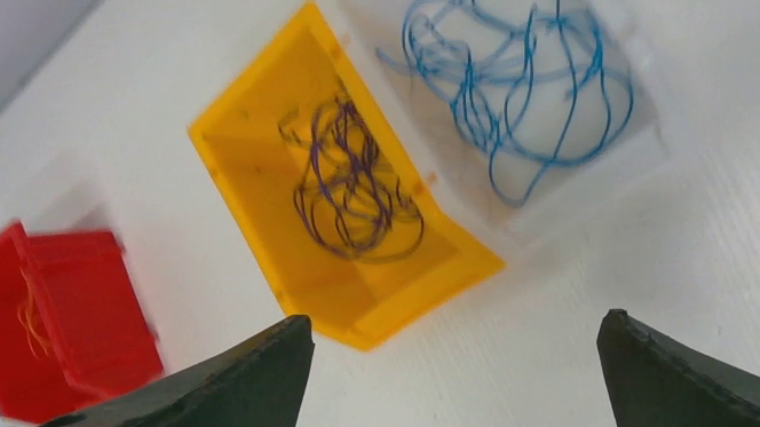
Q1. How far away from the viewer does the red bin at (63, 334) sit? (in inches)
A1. 15.5 in.

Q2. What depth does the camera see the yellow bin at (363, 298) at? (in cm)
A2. I'd say 35.0 cm.

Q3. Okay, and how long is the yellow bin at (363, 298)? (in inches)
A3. Approximately 7.1 in.

